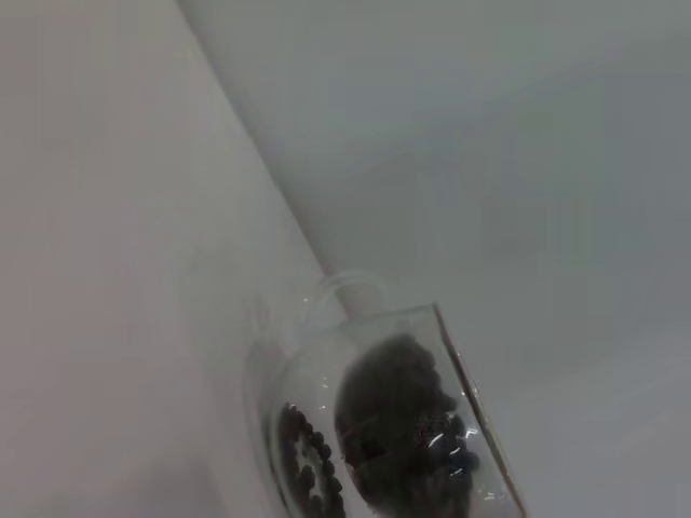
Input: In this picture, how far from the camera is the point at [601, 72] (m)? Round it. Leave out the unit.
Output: 0.46
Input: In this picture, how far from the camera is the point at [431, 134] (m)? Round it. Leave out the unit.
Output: 0.48
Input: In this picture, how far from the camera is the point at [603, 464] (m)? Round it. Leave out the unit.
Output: 0.64
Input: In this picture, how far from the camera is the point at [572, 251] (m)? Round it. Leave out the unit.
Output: 0.53
